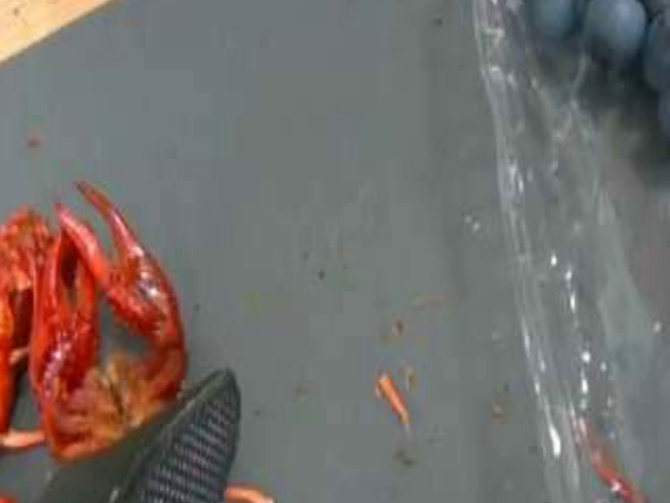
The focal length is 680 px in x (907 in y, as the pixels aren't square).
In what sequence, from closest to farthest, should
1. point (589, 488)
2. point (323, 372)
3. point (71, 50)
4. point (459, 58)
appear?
point (589, 488)
point (323, 372)
point (459, 58)
point (71, 50)

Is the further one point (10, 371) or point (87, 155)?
point (87, 155)

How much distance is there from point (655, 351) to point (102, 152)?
0.231m

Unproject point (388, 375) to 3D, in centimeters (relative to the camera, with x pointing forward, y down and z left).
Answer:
(20.8, 2.9, -1.7)

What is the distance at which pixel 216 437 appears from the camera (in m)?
0.117

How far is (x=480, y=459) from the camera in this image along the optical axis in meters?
0.185

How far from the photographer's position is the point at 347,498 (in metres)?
0.193

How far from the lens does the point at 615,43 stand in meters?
0.229

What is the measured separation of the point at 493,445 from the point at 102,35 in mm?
255

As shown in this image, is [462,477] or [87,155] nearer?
[462,477]

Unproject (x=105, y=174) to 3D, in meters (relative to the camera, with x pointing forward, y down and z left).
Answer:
(0.298, -0.023, 0.091)

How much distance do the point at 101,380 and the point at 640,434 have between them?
0.516 feet

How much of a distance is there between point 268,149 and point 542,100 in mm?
107

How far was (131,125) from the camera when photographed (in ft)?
1.016

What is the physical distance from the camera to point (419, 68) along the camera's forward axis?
273 mm

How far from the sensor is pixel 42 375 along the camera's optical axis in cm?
22.4

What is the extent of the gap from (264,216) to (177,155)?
0.053m

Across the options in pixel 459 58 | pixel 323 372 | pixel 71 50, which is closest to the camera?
pixel 323 372

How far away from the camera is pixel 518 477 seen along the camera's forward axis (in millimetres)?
179

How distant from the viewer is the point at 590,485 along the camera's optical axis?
0.171m

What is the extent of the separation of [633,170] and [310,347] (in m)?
0.117

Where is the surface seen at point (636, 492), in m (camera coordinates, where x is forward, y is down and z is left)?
(0.165, 0.048, -0.080)

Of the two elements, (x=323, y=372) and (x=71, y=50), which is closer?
(x=323, y=372)
